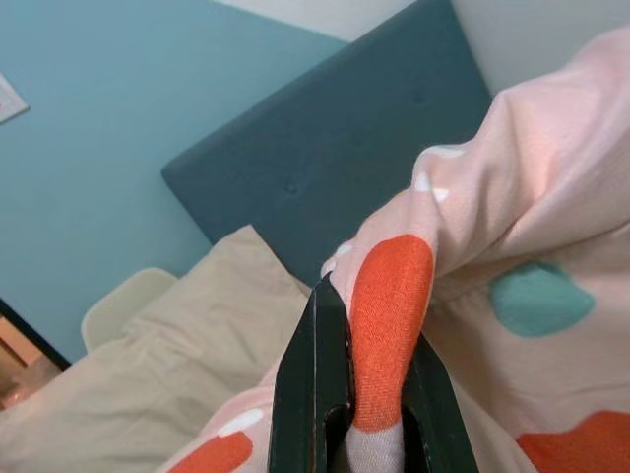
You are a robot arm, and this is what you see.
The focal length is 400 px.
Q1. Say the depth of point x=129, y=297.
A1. ~934 millimeters

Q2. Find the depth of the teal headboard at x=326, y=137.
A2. ~980 millimeters

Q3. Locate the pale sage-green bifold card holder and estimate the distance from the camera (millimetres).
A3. I don't see the pale sage-green bifold card holder anywhere in the frame.

